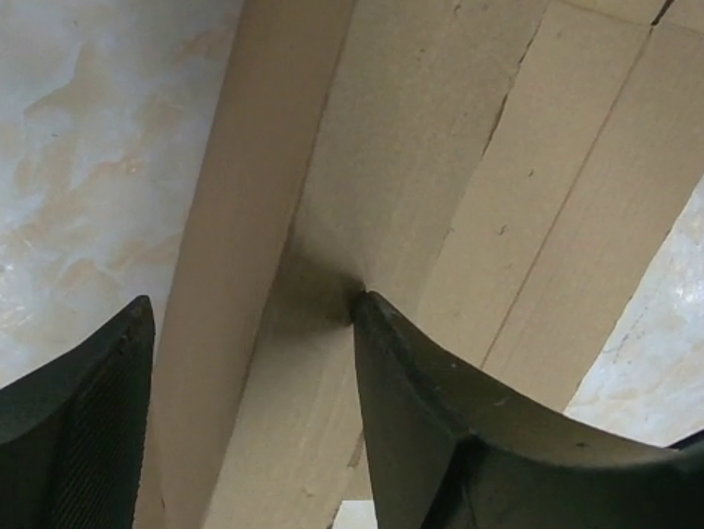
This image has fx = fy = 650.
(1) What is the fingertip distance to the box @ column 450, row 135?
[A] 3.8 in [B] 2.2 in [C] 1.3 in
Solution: [B]
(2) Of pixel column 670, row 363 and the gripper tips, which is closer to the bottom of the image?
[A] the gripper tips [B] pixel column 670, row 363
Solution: [B]
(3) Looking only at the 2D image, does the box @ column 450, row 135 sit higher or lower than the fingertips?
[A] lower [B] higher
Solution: [B]
